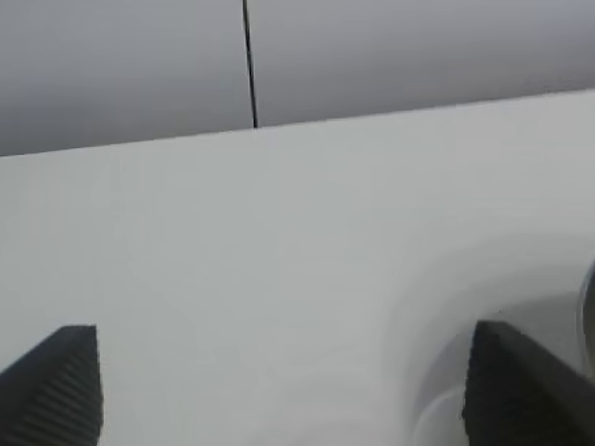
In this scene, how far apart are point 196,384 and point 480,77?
43.6 centimetres

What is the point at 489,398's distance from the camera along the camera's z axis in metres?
0.11

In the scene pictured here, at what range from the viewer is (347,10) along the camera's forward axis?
608mm

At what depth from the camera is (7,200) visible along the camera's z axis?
532mm

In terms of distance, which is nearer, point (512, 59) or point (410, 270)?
point (410, 270)

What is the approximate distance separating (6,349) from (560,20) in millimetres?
545

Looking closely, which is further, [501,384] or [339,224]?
[339,224]

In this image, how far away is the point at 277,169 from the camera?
0.54 m

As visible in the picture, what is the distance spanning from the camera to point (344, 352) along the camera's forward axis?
41.1 centimetres

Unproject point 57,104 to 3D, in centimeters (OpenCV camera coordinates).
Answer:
(-21.7, -10.8, 62.9)

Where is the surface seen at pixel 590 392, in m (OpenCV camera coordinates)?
(0.040, 0.023, 0.096)

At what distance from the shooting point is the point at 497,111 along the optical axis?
1.886 feet

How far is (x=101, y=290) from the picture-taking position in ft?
1.50

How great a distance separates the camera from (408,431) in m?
0.38

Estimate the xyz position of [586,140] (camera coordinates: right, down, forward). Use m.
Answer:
(0.223, -0.064, 0.542)

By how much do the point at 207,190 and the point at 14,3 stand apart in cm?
22.0

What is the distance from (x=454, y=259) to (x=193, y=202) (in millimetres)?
191

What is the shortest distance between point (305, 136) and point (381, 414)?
255 mm

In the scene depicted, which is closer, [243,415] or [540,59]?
[243,415]

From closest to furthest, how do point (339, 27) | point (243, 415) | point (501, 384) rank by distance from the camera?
point (501, 384) → point (243, 415) → point (339, 27)

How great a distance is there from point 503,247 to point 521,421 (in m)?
0.38

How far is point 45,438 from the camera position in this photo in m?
0.10

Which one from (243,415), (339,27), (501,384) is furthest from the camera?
(339,27)
